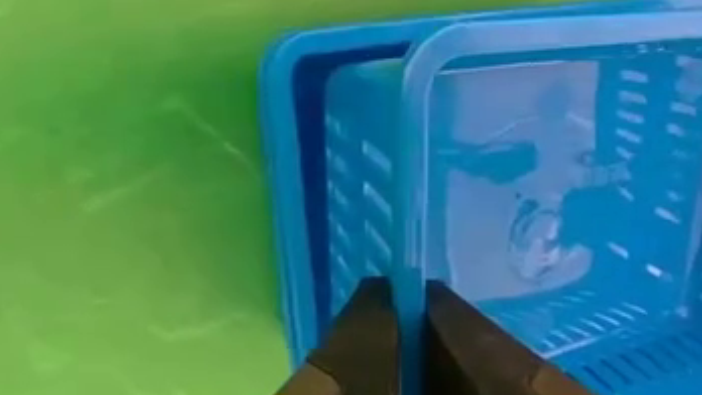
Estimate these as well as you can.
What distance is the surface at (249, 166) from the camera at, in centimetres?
Maybe 20 cm.

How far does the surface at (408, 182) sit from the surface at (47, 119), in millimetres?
roughly 122 mm

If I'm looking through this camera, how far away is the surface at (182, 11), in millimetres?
Around 178 mm.

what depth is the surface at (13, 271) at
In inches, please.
Around 7 in.

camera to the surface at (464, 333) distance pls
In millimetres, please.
About 83 mm from the camera.

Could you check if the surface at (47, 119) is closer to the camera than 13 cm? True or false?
False.

